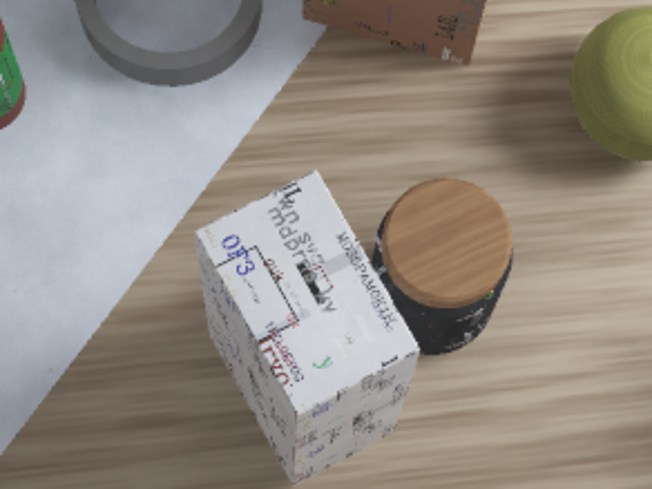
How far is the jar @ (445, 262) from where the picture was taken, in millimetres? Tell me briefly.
Somewhere near 821mm.
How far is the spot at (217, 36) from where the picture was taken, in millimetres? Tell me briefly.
Somewhere near 933mm.
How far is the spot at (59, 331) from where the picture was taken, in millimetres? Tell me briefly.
Somewhere near 913mm.
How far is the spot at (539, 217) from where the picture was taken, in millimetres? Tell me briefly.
Somewhere near 936mm.
